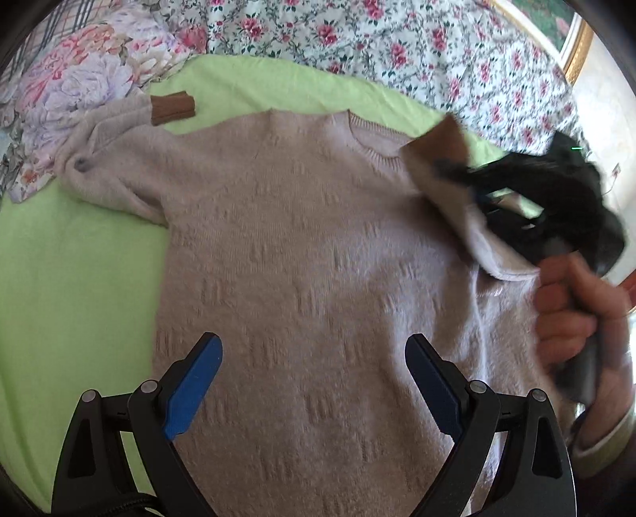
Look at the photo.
Comparing the point at <513, 337> with the point at <388, 374>, the nearer to the camera is the point at <388, 374>.
The beige sweater near <309, 246> is at a depth of 19.6 centimeters.
The front-to-back separation from the point at <398, 333> back to the point at <382, 109> is 18.6 centimeters.
The estimated distance from the beige sweater near <309, 246> to the point at <284, 338> is 7.7 centimeters.
From the lens, the point at <490, 331> is about 21.5 centimeters away.
